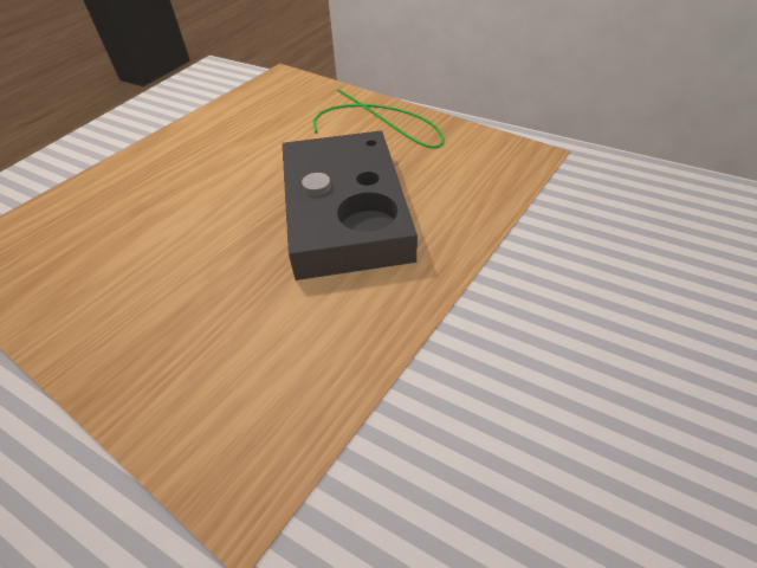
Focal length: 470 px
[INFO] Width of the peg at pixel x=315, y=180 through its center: 1 inch
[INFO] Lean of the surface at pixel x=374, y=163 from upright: 90°
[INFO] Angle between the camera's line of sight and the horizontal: 48°
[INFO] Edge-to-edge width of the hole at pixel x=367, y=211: 2 inches
